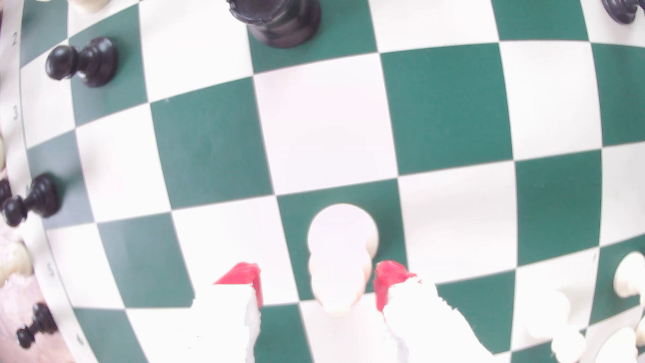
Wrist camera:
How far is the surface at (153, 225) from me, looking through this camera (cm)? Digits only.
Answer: 13
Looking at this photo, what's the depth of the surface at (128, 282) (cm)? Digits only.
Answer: 14
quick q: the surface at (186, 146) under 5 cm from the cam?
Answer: nope
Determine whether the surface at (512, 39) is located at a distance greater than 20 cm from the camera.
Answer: nope
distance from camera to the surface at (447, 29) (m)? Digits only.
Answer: 0.11
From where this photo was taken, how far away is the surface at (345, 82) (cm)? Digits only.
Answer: 11
